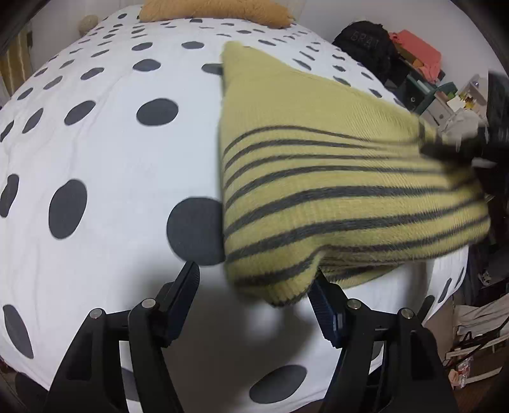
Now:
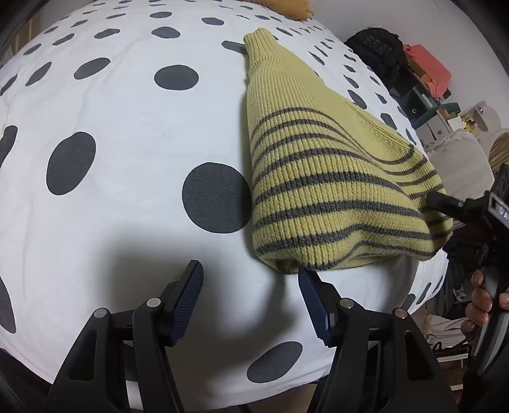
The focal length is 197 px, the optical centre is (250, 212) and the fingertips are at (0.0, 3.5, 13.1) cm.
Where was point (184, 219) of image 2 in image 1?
[170, 254]
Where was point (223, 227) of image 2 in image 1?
[207, 260]
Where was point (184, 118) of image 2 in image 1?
[165, 155]
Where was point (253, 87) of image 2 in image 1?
[225, 111]
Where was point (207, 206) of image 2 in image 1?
[190, 241]
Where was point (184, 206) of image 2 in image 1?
[169, 242]
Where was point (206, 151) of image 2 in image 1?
[186, 186]
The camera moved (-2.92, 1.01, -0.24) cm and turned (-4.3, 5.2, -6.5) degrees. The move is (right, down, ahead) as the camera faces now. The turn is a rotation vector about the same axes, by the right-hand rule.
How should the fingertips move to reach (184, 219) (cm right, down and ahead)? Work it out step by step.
Match in image 1: (170, 254)
Lens distortion: too large to triangulate
Estimated depth: about 13.6 cm
Right of the camera = (x - centre x) * depth / focal length = (184 - 250) * 13.6 / 197 = -4.6 cm
Down from the camera = (y - centre y) * depth / focal length = (219 - 212) * 13.6 / 197 = 0.5 cm
From the fingertips = (right, down, depth) - fingertips = (-4.6, 0.5, 13.6) - (0.0, 3.5, 13.1) = (-4.6, -3.0, 0.5) cm
Between the fingers? no
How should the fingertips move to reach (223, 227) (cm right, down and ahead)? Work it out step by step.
Match in image 1: (207, 260)
Lens distortion: small
Without the rotation = (207, 260) rotated by (4.3, -5.2, 6.5) degrees = (184, 239)
Disparity in x = 184 - 223 = -39 px
Pixels from centre = 184 - 250 = -66 px
Depth = (focal length * move right - pixels from centre * move ahead) / disparity = (197 * (-2.92) - (-66) * (-0.24)) / (-39) = (-575.24 - 15.84) / (-39) = -591.08 / (-39) = 15.2 cm
Right of the camera = (x - centre x) * depth / focal length = (223 - 250) * 15.2 / 197 = -2.1 cm
Down from the camera = (y - centre y) * depth / focal length = (227 - 212) * 15.2 / 197 = 1.2 cm
From the fingertips = (right, down, depth) - fingertips = (-2.1, 1.2, 15.2) - (0.0, 3.5, 13.1) = (-2.1, -2.3, 2.1) cm
Between the fingers? no
